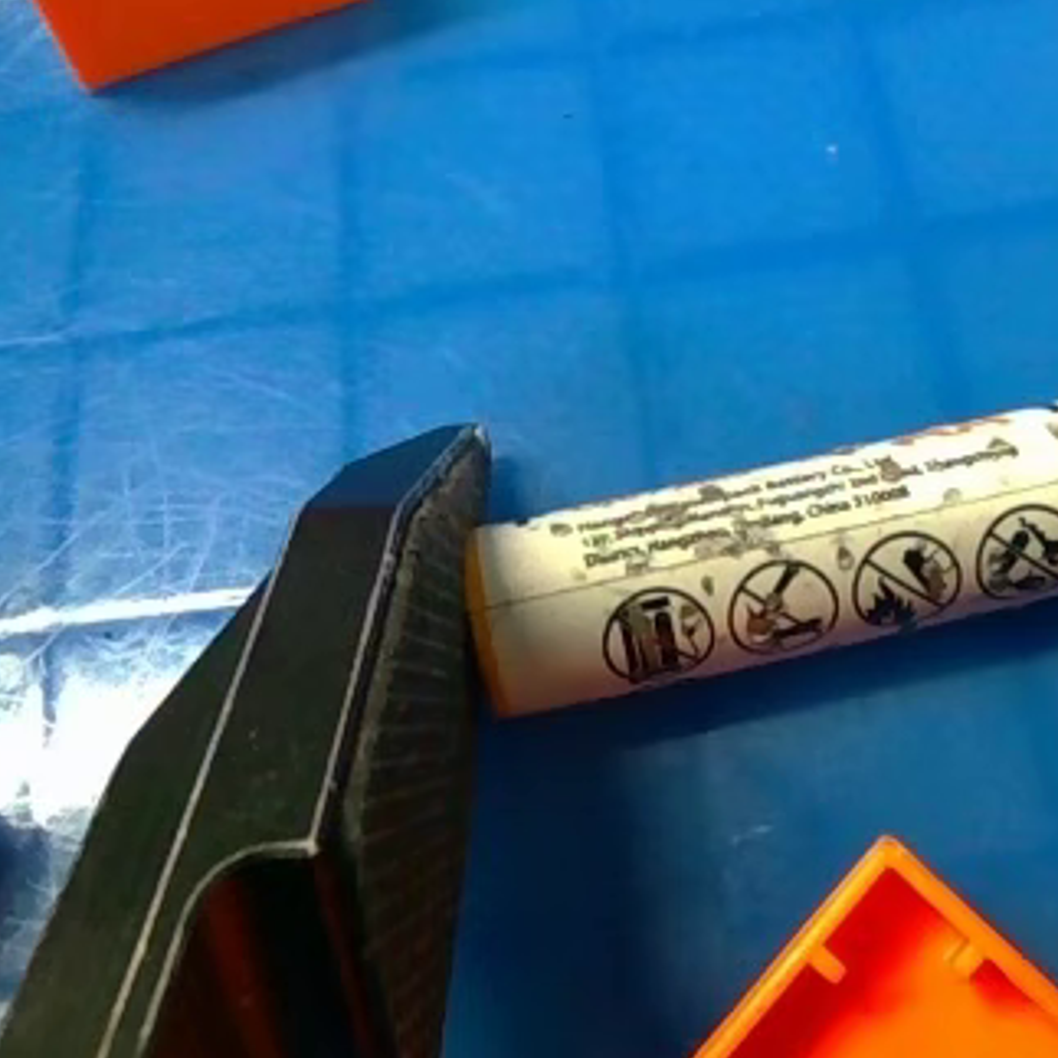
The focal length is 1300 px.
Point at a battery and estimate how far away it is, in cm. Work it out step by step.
Position in the image: (715, 578)
Opposite edges: (784, 468), (823, 647)
Size in pixels = √((823 − 784)² + (647 − 468)²) = 183 px
Physical size ≈ 1.4 cm
Distance from the camera = focal length × physical size ÷ size in pixels = 1300 × 1.4 ÷ 183 = 9.9 cm
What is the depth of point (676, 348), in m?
0.115
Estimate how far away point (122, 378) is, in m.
0.115
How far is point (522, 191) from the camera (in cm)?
12.3
